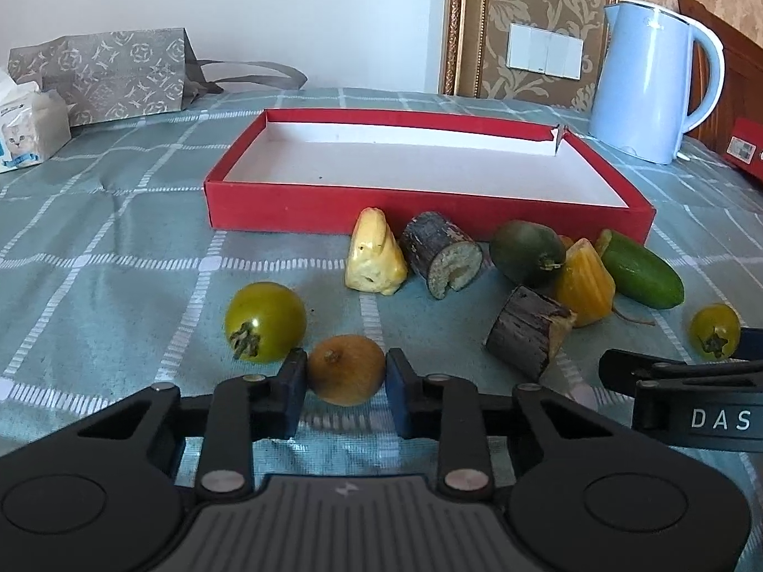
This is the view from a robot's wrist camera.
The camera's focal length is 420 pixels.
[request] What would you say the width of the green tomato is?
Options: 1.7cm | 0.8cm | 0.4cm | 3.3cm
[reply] 3.3cm
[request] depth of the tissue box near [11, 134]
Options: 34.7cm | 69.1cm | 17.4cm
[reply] 34.7cm
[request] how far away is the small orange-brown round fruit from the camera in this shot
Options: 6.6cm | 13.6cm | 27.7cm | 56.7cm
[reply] 13.6cm
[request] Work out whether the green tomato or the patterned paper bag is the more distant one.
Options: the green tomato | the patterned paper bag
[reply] the patterned paper bag
